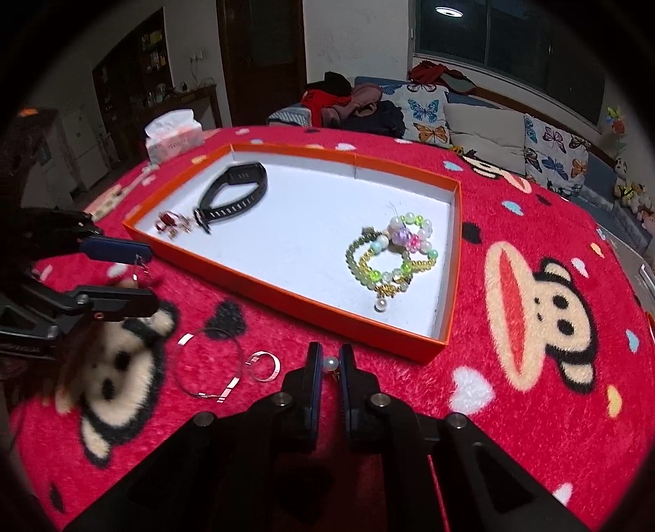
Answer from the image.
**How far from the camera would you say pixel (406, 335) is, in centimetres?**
11.8

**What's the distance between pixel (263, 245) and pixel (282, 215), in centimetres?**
4.1

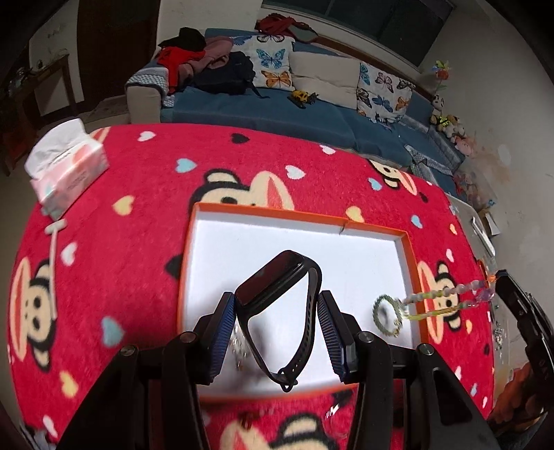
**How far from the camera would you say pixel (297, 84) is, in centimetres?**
121.5

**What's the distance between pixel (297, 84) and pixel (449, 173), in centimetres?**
144.5

